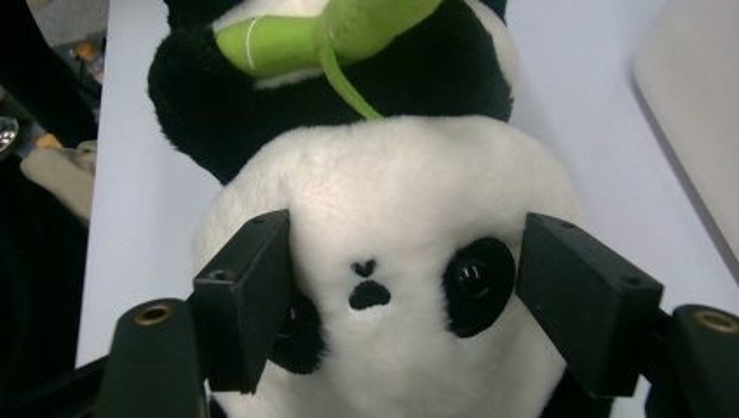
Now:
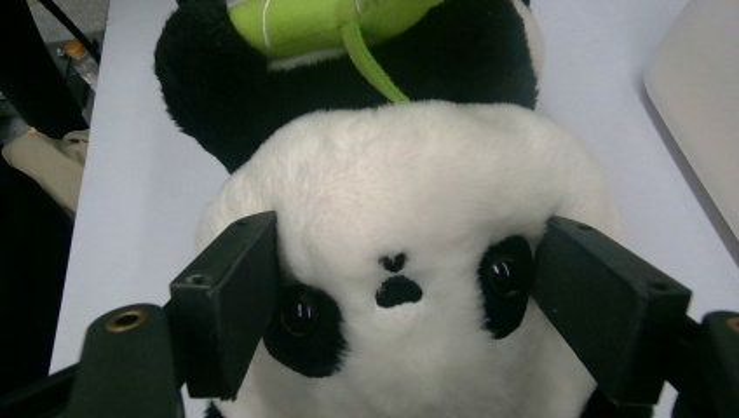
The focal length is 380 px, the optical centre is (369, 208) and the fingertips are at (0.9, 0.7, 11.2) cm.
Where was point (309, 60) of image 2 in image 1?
[291, 79]
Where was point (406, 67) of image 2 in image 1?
[381, 83]
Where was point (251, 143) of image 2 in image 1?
[240, 159]
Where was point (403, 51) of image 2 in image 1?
[377, 70]
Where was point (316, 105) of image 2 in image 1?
[300, 121]
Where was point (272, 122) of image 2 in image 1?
[259, 138]
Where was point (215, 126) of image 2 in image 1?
[206, 144]
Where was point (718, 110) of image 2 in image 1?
[702, 106]
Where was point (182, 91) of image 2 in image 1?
[174, 113]
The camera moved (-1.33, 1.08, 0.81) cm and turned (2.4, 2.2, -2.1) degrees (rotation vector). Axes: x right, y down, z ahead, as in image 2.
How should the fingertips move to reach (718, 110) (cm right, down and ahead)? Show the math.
Match in image 1: (702, 106)
Lens distortion: small
Without the rotation = (702, 106) rotated by (-2.4, -2.2, 2.1) degrees = (677, 137)
Shift in x = 677 - 718 = -41 px
Pixels from centre = 677 - 369 = 308 px
Depth = (focal length × move right - pixels from centre × move ahead) / shift = (380 × (-1.33) - 308 × 0.81) / (-41) = (-505.4 - 249.48) / (-41) = -754.88 / (-41) = 18.4 cm
Right of the camera ≈ 17.1 cm
Down from the camera ≈ -4.8 cm
Offset = (right, down, depth) - fingertips = (17.1, -4.8, 18.4) - (0.9, 0.7, 11.2) = (16.2, -5.5, 7.2) cm
Would closing now pinch that exact spot? no
